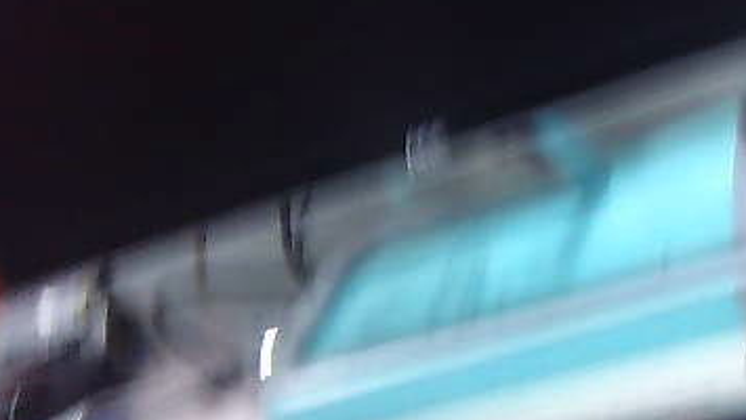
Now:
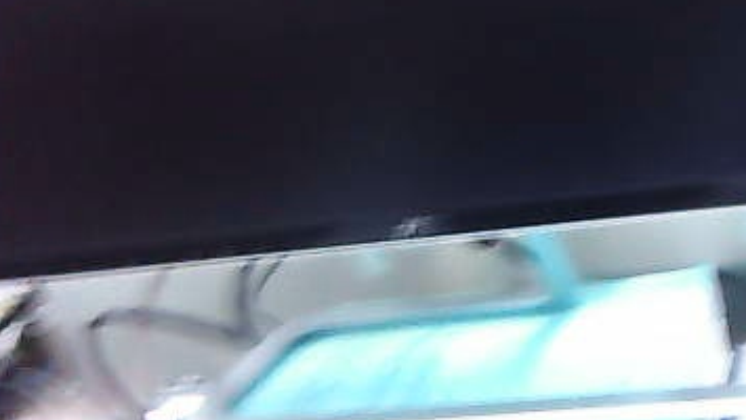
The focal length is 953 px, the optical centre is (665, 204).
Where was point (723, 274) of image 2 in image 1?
out of view
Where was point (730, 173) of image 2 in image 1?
[731, 13]
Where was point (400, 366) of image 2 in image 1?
[449, 275]
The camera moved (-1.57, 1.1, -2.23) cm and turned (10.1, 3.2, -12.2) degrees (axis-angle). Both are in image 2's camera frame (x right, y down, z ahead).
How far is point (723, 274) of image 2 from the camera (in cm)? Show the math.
Match in image 1: out of view, so can't triangulate
Depth by eye ≈ 65.5 cm
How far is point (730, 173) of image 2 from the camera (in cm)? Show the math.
Match in image 1: (731, 13)
Lens distortion: small
With the camera's turn undone = (731, 13) rotated by (-10.1, -3.2, 12.2) degrees = (698, 195)
Parallax in x = 698 - 730 = -32 px
Pixels from centre = 698 - 665 = 33 px
Depth = (focal length * move right - pixels from centre * move ahead) / parallax = (953 * (-1.57) - 33 * (-2.23)) / (-32) = (-1496.21 - (-73.59)) / (-32) = -1422.62 / (-32) = 44.5 cm
